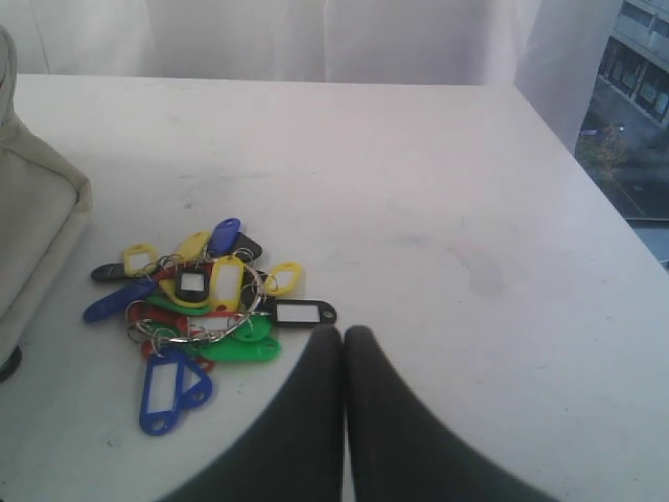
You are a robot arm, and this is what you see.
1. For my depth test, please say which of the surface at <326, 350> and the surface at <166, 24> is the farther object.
surface at <166, 24>
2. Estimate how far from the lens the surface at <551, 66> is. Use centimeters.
78.0
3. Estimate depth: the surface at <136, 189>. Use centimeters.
48.0
